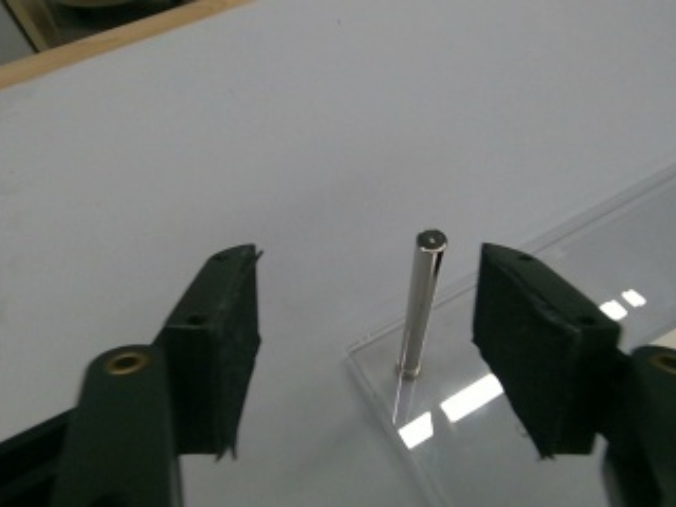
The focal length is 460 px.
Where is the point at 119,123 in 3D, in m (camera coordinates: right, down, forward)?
(-0.113, -0.067, 0.231)

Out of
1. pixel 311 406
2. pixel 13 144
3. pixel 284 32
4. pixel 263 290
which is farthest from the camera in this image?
pixel 284 32

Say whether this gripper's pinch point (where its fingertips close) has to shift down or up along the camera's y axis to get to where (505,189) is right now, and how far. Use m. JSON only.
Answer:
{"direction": "up", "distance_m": 0.033}

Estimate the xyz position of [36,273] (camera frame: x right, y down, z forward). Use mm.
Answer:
(-121, 8, 177)

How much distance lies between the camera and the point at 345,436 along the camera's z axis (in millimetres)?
136

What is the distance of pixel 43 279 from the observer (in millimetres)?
175

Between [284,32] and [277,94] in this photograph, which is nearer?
[277,94]

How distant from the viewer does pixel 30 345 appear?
6.24 inches

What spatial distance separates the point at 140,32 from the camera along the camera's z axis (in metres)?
0.289

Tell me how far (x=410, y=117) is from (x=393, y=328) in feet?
0.365

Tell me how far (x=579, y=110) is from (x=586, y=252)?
8.2 cm

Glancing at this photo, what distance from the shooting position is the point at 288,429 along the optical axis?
138 mm

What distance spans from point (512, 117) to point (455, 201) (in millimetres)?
61

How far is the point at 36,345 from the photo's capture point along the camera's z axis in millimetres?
158

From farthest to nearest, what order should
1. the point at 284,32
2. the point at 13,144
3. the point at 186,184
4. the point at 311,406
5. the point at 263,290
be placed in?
1. the point at 284,32
2. the point at 13,144
3. the point at 186,184
4. the point at 263,290
5. the point at 311,406

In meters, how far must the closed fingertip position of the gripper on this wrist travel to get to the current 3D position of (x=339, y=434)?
0.053

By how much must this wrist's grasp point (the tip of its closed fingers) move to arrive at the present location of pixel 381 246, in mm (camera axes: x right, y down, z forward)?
(11, -9, 63)

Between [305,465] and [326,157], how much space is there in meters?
0.129

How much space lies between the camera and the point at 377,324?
157 millimetres

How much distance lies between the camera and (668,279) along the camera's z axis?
0.529ft

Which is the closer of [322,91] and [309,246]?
[309,246]

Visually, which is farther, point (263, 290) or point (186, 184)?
point (186, 184)

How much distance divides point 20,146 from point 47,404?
0.148 meters

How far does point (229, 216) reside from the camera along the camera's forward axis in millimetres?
190

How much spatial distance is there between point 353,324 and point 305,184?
0.070 meters

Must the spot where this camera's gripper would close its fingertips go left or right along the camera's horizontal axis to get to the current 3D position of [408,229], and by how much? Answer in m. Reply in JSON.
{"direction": "right", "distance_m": 0.022}

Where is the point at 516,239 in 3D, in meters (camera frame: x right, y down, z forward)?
(0.067, -0.005, 0.175)
